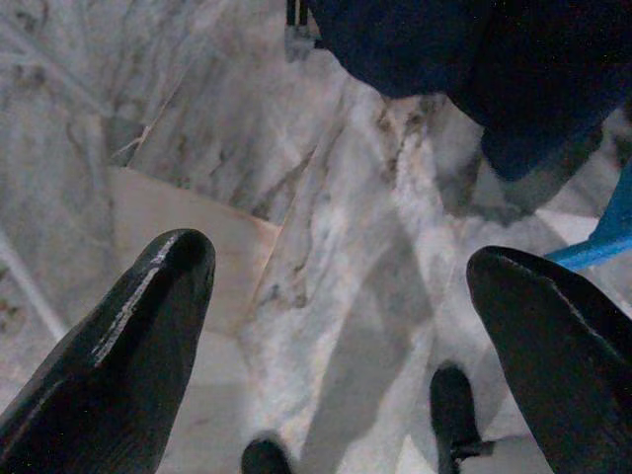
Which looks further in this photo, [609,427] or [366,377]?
[366,377]

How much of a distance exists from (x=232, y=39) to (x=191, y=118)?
199mm

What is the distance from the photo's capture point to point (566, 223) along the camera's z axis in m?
0.719

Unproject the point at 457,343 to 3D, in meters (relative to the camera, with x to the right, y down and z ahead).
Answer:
(0.226, 0.173, 0.651)

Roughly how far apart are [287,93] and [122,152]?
325 millimetres

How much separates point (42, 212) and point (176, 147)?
25.0 centimetres

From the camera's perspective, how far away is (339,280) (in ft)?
2.204

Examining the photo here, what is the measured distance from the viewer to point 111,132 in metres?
0.735

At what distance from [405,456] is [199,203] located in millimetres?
526

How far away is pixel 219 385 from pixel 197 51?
632 millimetres

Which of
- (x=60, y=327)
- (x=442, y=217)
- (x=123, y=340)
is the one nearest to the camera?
(x=123, y=340)

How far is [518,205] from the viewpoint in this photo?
724mm

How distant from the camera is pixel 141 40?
0.797m

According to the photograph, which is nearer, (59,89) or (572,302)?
(572,302)

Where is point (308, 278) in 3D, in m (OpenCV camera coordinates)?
(-0.018, 0.071, 0.671)

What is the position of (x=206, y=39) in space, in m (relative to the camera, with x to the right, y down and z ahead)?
(-0.227, -0.400, 0.804)

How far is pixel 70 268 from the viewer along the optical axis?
2.157 ft

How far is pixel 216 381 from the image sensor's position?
2.032ft

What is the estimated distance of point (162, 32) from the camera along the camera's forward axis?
2.643 ft

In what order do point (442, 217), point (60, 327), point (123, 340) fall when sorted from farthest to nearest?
point (442, 217), point (60, 327), point (123, 340)

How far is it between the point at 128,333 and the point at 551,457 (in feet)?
0.251

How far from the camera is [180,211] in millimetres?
695

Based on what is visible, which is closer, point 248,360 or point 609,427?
point 609,427
